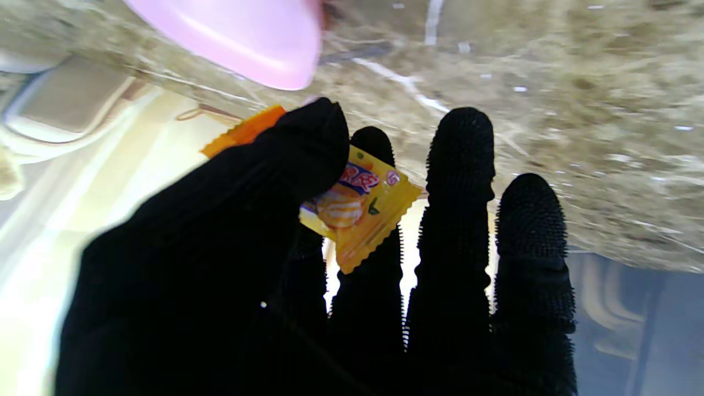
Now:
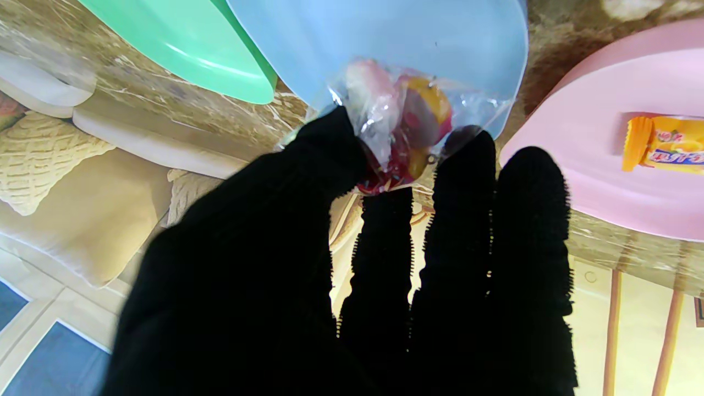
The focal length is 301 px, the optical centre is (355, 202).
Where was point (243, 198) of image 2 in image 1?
on the gripper
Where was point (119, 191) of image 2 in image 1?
out of view
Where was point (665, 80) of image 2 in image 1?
out of view
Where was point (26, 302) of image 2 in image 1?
out of view
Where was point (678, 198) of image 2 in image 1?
[278, 60]
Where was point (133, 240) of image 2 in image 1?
out of view
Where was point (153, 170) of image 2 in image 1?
out of view
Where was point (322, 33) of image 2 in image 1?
out of view
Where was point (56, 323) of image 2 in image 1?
out of view
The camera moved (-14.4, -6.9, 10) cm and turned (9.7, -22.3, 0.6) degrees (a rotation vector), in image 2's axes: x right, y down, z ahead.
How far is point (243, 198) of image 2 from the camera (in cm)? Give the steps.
Match in image 1: it moves with the camera, so can't triangulate
Depth ≈ 6.9 cm
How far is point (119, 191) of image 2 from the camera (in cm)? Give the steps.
Match in image 1: out of view, so can't triangulate
Depth ≈ 48.5 cm
